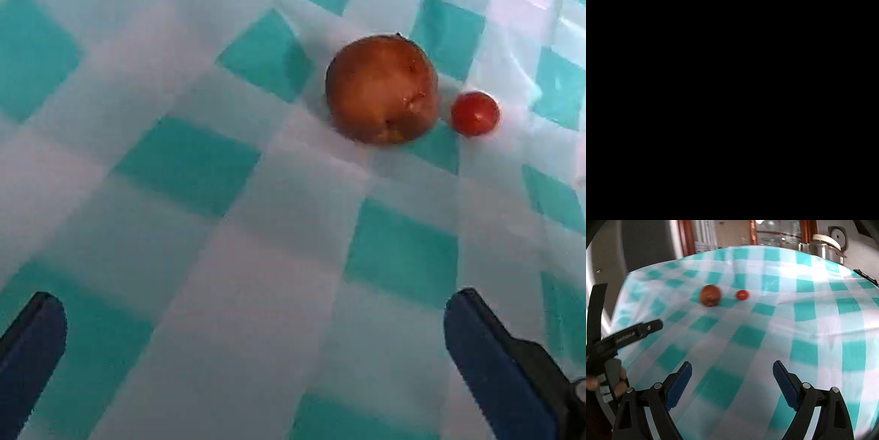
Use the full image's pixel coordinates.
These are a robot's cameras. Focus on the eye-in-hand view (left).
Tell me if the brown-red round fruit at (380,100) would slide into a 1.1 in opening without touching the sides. No.
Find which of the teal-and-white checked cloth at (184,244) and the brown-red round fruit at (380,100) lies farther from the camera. The brown-red round fruit.
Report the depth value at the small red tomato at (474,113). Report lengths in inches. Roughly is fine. 12 in.
